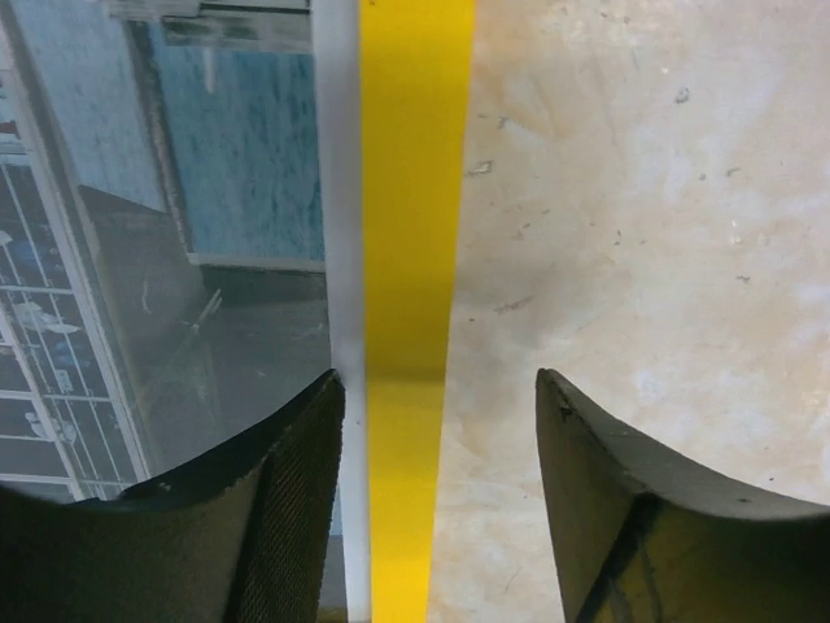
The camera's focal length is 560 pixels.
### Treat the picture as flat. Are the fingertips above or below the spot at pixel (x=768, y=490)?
above

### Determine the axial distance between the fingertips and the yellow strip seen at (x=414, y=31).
3.3 centimetres

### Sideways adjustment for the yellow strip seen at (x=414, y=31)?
0.5 centimetres left

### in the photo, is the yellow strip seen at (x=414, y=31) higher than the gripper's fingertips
yes

